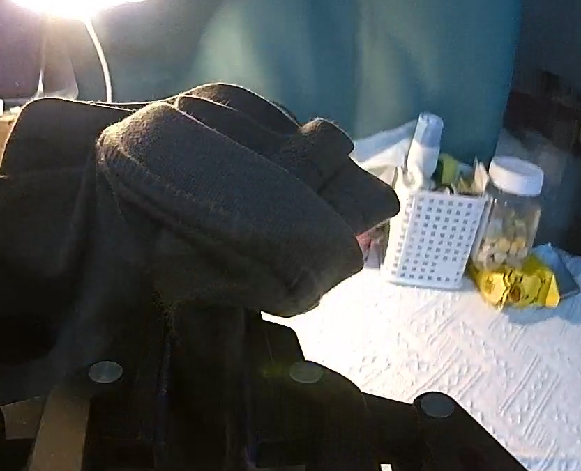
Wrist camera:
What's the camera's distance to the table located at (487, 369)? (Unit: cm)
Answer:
approximately 36.2 centimeters
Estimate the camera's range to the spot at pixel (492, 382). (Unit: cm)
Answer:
approximately 34.7 centimeters
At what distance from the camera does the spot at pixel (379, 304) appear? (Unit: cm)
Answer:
approximately 44.0 centimeters
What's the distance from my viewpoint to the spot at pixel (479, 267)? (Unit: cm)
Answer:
approximately 44.3 centimeters
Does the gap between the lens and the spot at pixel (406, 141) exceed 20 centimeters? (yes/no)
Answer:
yes
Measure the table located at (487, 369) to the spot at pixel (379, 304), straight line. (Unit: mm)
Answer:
approximately 135 millimeters
